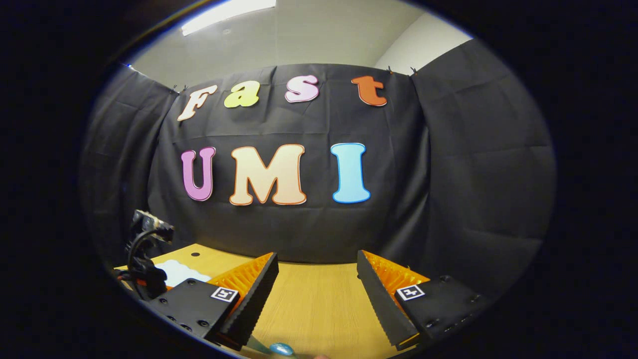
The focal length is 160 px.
- camera to the surface at column 316, row 187 distance pls
[a] 38.8 inches [b] 27.2 inches
- [b] 27.2 inches
- Need to know if the surface at column 317, row 262 is further from the camera than the surface at column 282, row 290.
[a] No [b] Yes
- [b] Yes
- How far off is the surface at column 317, row 262 from the surface at column 282, row 290?
[a] 16.7 inches [b] 10.3 inches [c] 6.4 inches [d] 27.1 inches
- [b] 10.3 inches
- Give me the depth of the surface at column 419, row 169.
[a] 28.0 inches [b] 13.5 inches
- [a] 28.0 inches
- From where this photo was taken, how far away is the surface at column 267, row 230?
[a] 26.6 inches [b] 45.6 inches
- [a] 26.6 inches
